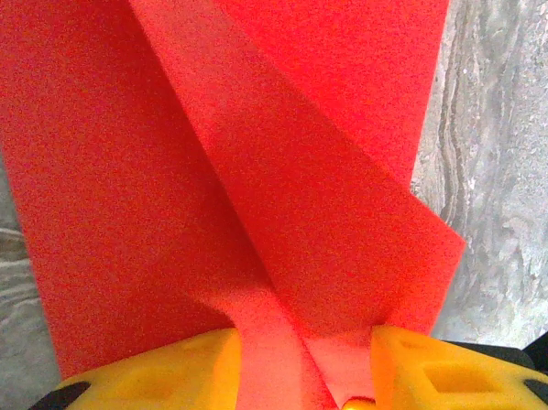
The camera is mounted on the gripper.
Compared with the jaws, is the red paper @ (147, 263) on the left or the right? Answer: Confirmed: left.
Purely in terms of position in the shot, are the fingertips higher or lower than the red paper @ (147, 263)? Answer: The fingertips are lower in the shot.
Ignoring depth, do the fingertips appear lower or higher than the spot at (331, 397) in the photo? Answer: In the photo, the fingertips appear higher than the spot at (331, 397).
